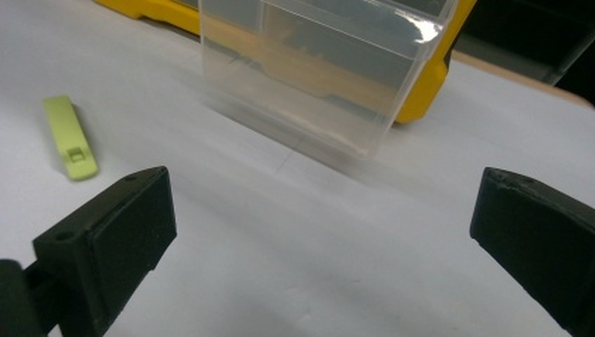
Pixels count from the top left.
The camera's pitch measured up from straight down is 44 deg.
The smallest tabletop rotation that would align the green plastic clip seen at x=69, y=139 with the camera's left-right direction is 53 deg.
